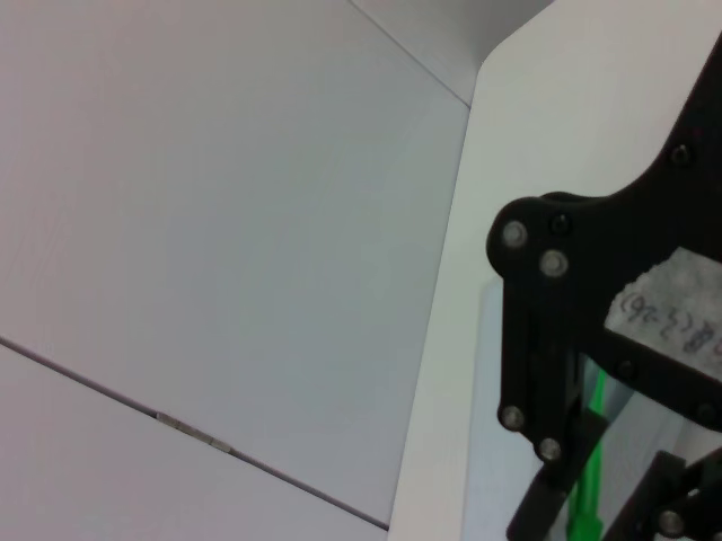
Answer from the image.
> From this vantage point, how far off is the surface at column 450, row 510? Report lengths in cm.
It's about 40.8cm away.
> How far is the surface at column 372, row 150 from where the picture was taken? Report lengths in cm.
56.7cm.
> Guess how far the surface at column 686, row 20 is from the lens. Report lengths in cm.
Maybe 46.6cm.
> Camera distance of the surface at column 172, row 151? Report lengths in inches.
Estimated at 17.4in.
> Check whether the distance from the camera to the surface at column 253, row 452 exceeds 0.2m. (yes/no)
Yes
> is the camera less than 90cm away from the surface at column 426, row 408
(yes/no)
Yes
